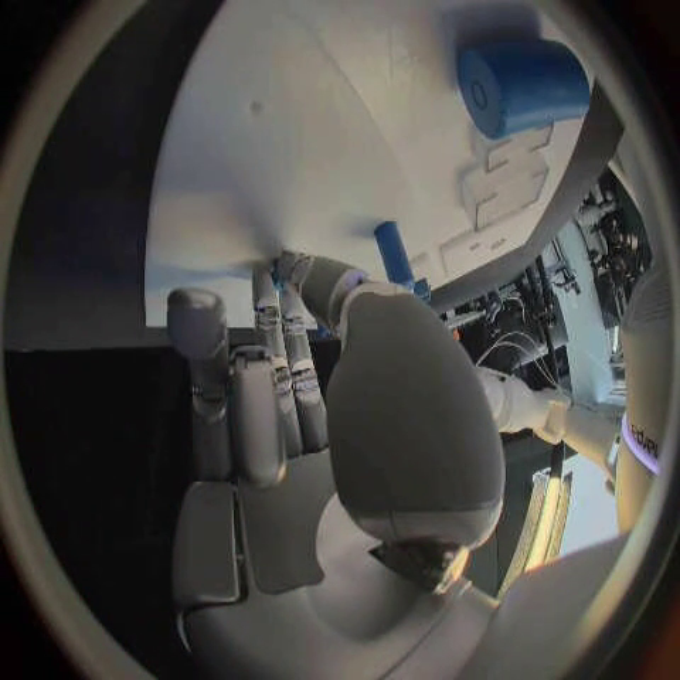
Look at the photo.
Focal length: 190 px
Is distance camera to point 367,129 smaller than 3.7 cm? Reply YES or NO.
NO
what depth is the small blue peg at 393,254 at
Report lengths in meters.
0.108
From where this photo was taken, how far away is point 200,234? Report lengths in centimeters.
8.4
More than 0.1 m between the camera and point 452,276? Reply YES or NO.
YES
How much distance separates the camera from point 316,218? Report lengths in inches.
4.3
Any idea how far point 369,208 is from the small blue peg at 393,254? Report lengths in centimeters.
3.0
